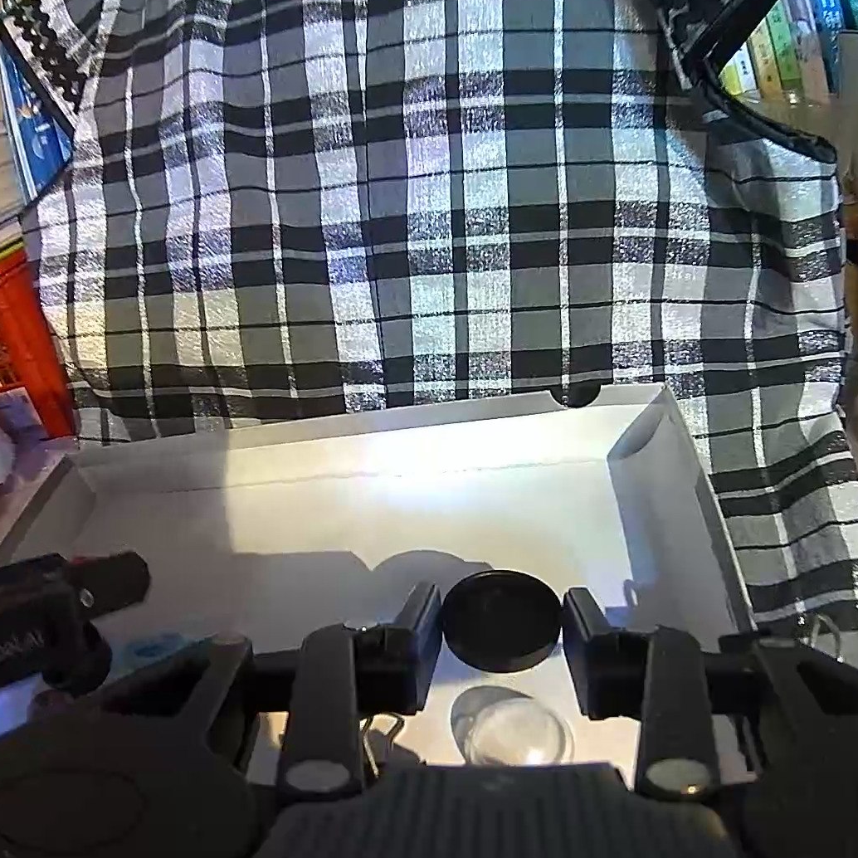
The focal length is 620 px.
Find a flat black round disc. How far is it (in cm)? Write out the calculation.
Pixel: (503, 621)
Opposite edges: (498, 673), (502, 570)
Apparent span = √((502 - 498)² + (673 - 570)²) = 103 px
True span ≈ 2.5 cm
Depth = focal length × true span / apparent span = 620 × 2.5 / 103 = 15.0 cm
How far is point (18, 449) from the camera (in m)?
0.34
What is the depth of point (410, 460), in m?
0.26
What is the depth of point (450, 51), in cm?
21.6
